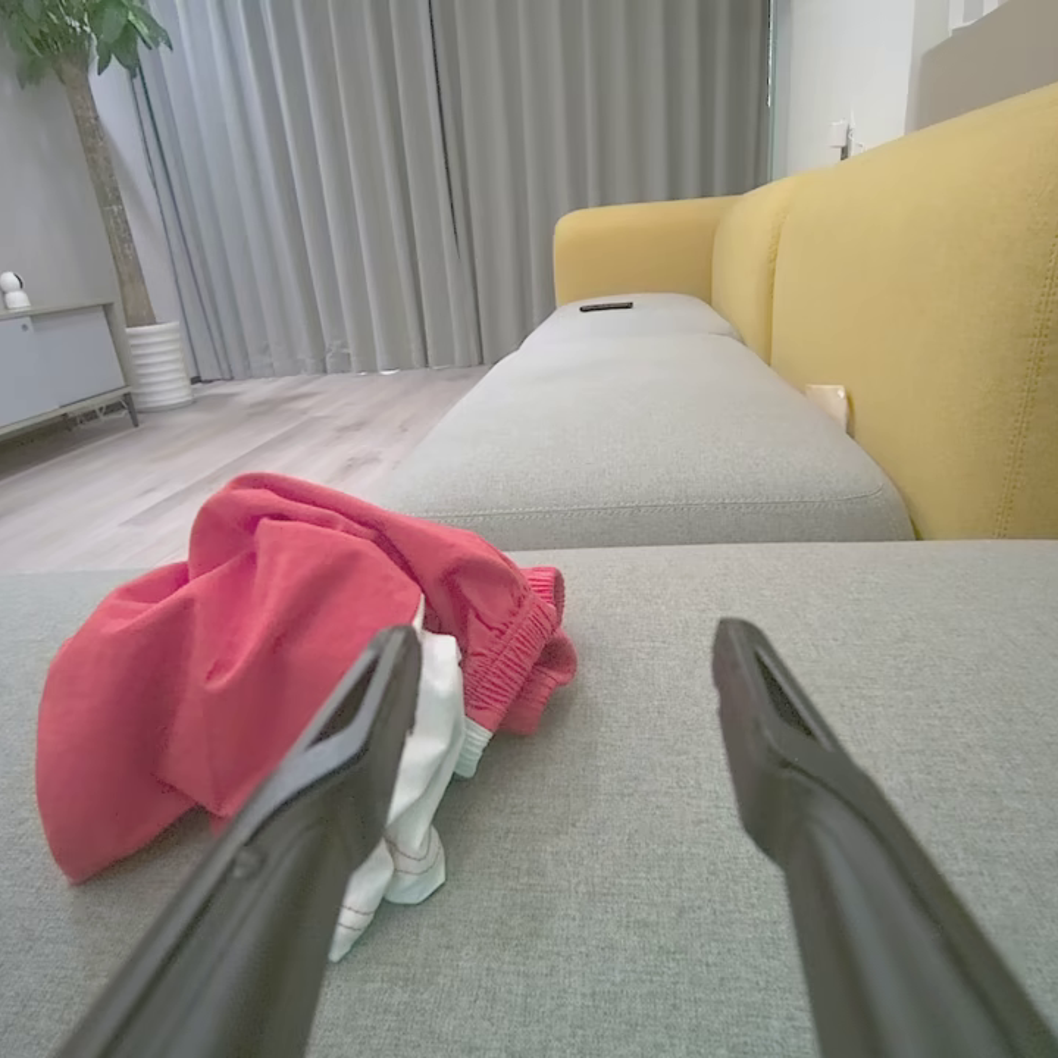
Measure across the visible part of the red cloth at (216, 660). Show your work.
Actual size ≈ 15.9 cm
Edge pixels: (38, 720), (510, 563)
Size in pixels = sqrt((510 - 38)^2 + (720 - 563)^2) = 497 px
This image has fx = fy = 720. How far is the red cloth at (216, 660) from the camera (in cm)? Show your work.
Distance from the camera = focal length * actual size / size in pixels = 720 * 15.9 / 497 = 23.0 cm
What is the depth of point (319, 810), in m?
0.076
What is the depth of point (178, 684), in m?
0.225
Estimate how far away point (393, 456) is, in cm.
222.8
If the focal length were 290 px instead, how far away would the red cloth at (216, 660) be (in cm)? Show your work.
Distance from the camera = focal length * actual size / size in pixels = 290 * 15.9 / 497 = 9.3 cm
